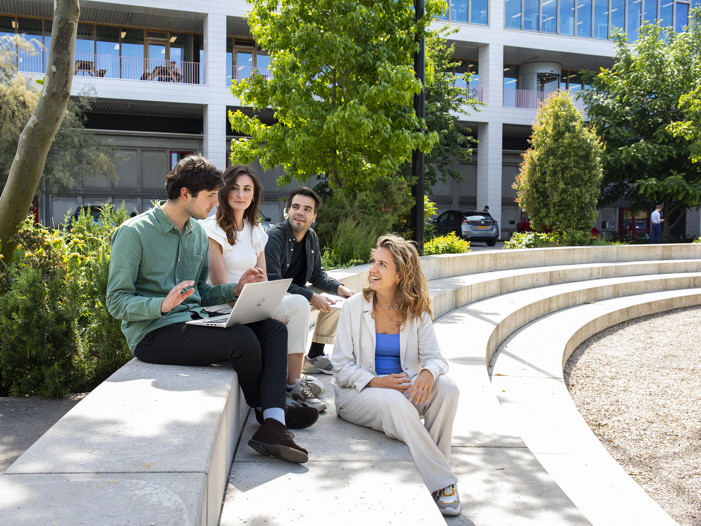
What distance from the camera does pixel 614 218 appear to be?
35153mm

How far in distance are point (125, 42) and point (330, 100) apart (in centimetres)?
1968

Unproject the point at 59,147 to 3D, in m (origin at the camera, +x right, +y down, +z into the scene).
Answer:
(-11.79, -4.66, 22.85)

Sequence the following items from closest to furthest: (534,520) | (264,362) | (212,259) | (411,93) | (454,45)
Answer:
(534,520) → (264,362) → (212,259) → (411,93) → (454,45)

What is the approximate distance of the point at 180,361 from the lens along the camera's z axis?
3114 mm

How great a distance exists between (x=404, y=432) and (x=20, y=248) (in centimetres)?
381

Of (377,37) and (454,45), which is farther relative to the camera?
(454,45)

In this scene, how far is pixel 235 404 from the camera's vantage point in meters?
2.97

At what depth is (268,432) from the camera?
9.06ft

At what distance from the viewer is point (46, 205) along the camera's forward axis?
25.6 metres

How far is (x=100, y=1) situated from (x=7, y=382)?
2233 cm

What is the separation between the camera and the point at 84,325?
4.82 meters

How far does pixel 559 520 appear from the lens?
2.62 m

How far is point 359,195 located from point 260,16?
4340 mm

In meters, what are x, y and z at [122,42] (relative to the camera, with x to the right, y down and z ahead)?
(-10.96, -10.60, 27.07)

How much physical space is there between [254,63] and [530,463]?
27.9 m

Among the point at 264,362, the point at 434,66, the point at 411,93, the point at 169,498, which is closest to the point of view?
the point at 169,498

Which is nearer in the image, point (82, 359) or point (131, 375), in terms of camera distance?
point (131, 375)

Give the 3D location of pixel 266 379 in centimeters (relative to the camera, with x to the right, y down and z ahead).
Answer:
(-45, 62, 302)

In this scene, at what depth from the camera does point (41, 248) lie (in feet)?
15.7

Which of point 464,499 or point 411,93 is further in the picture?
point 411,93

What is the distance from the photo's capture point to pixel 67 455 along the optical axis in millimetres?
1897

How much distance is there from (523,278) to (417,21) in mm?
5464
